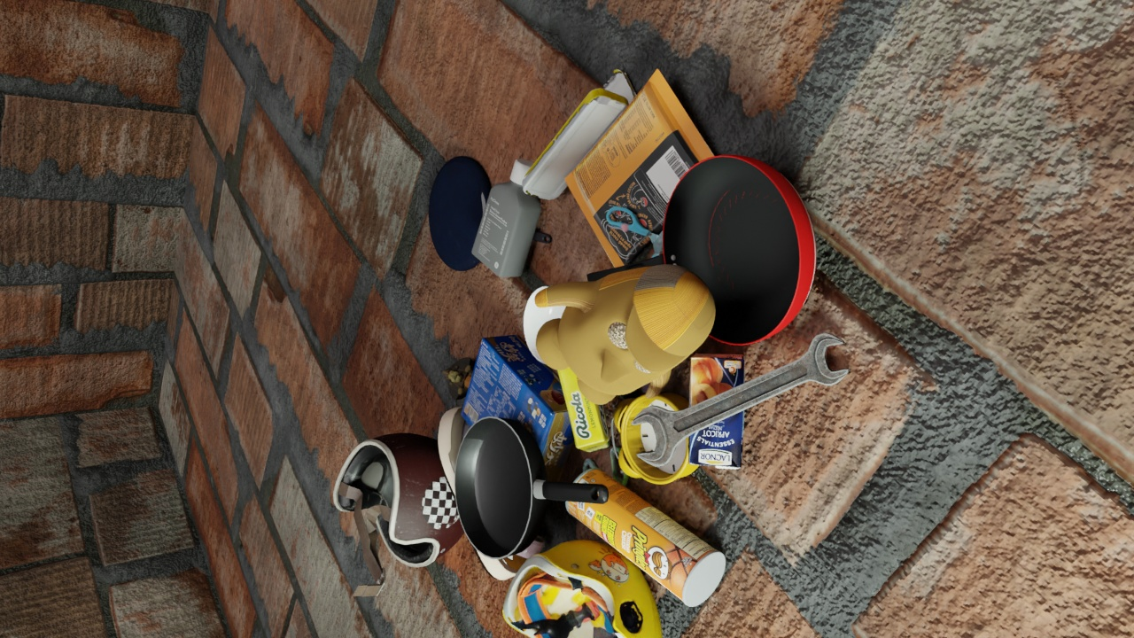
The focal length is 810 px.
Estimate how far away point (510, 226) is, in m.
1.227
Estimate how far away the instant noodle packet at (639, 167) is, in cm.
105.0
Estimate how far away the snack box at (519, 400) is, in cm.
126.1
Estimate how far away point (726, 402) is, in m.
0.902
